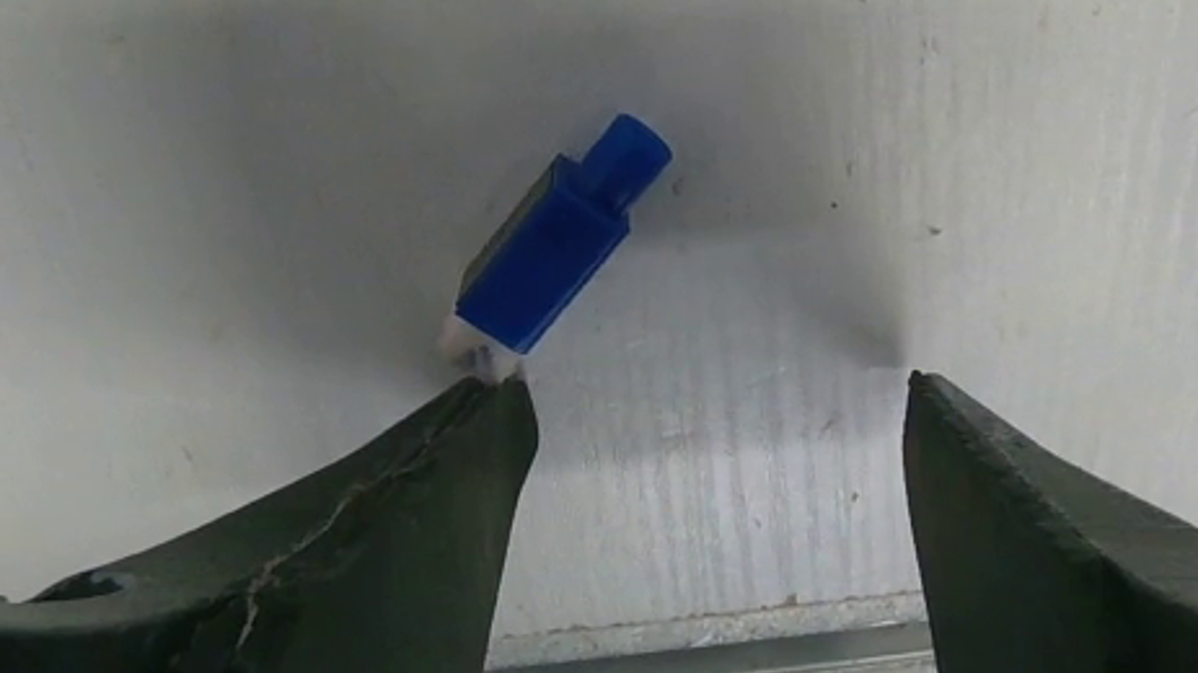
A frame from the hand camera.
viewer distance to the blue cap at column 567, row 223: 13.0 centimetres
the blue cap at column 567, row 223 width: 1.3 centimetres
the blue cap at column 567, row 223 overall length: 3.5 centimetres
